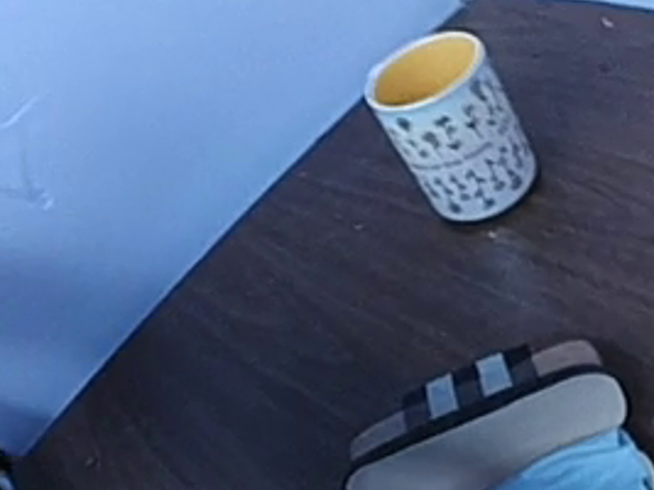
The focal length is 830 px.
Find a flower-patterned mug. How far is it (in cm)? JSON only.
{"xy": [439, 101], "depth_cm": 53.1}
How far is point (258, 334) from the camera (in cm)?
65.9
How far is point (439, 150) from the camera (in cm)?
56.2
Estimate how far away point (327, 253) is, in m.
0.682
